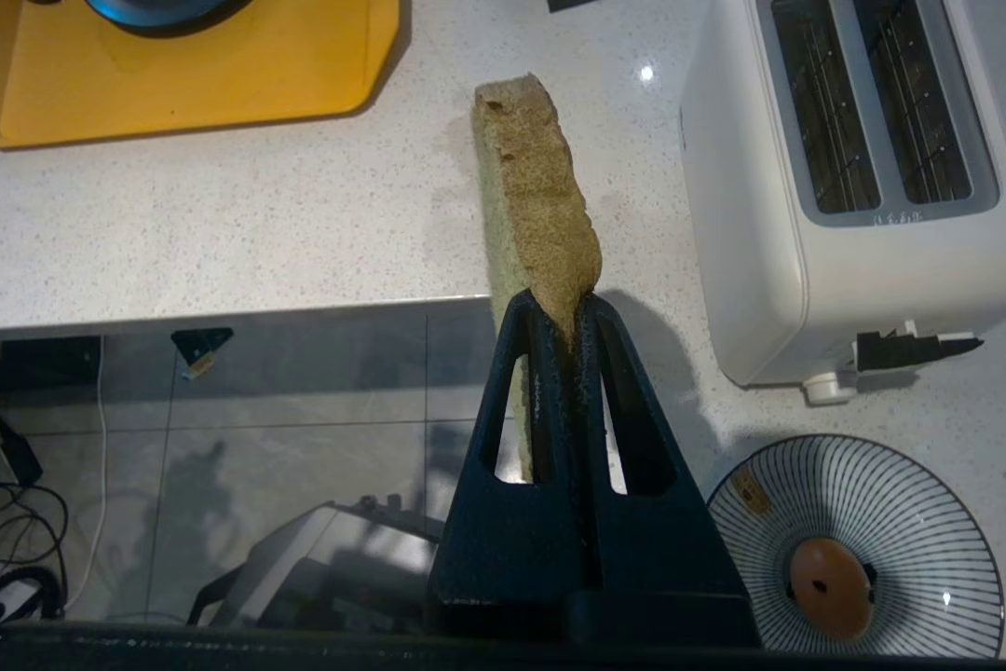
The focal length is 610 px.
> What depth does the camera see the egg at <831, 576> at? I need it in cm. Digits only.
35.2
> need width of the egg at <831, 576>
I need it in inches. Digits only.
1.7
